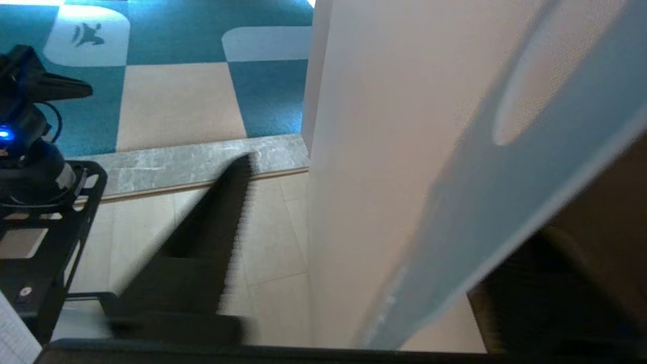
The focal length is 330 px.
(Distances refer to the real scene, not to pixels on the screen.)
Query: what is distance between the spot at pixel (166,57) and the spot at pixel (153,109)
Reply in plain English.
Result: Straight line: 0.5 meters.
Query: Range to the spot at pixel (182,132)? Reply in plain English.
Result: Roughly 1.5 meters from the viewpoint.
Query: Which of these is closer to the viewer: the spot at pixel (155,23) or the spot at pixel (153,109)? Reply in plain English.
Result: The spot at pixel (153,109), by the look of it.
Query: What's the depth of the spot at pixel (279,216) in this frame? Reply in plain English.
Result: Looks like 1.2 meters.
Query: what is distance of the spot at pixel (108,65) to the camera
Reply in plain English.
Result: 1.8 meters, roughly.
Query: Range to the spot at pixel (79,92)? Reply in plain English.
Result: The spot at pixel (79,92) sits about 0.4 meters away.
